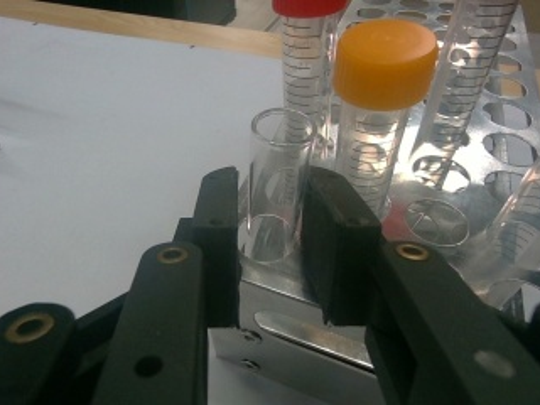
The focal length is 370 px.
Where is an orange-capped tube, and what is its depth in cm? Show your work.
Position in the image: (387, 48)
Endpoints: (346, 176), (398, 21)
Span in the image = √((398 - 346)² + (176 - 21)²) = 163 px
Physical span ≈ 3.6 cm
Depth = focal length × physical span / span in the image = 370 × 3.6 / 163 = 8.2 cm
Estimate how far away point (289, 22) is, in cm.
10.3
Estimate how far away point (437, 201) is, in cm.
11.9
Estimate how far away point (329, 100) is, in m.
0.119
